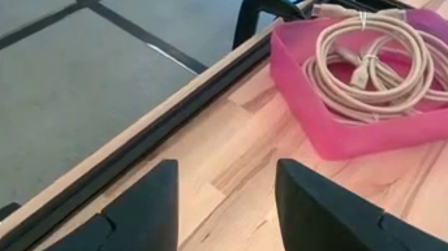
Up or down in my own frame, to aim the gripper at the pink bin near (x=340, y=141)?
Down.
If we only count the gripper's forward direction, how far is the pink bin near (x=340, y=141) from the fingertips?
Roughly 0.316 metres.
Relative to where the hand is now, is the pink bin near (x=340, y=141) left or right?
Right.
